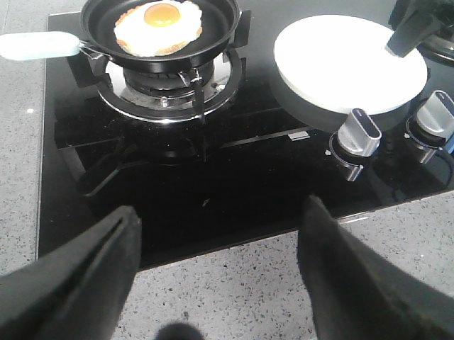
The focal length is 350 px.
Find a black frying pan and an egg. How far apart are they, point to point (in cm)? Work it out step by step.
Black frying pan: at (100, 15), depth ≈ 38.2 cm
Egg: at (154, 28), depth ≈ 37.1 cm
Difference across the image ≈ 6.4 cm
Depth difference = 38.2 - 37.1 = 1.1 cm
Total distance = sqrt(difference across the image^2 + depth difference^2) = sqrt(6.4^2 + 1.1^2) = 6.5 cm
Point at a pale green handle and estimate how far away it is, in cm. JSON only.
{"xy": [37, 45], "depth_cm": 28.6}
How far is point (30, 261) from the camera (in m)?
0.288
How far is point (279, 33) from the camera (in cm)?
49.7
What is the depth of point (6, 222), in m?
0.308
